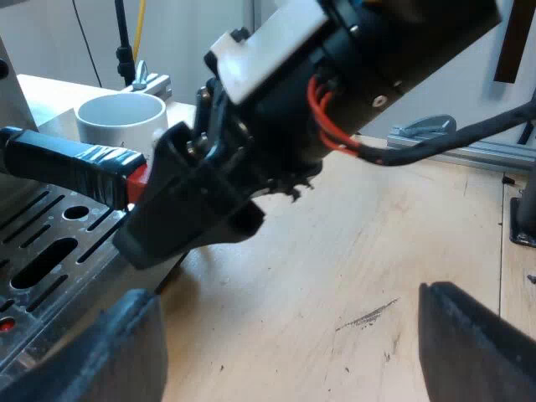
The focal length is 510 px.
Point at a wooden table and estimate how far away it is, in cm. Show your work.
Location: (352, 251)
Opposite edges: (176, 277), (498, 277)
Apparent span = 498 - 176 = 322 px
Actual span ≈ 27.0 cm
Depth = focal length * actual span / apparent span = 510 * 27.0 / 322 = 42.8 cm
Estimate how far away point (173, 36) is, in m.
1.24
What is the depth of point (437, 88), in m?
1.08
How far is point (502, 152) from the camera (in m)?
0.58
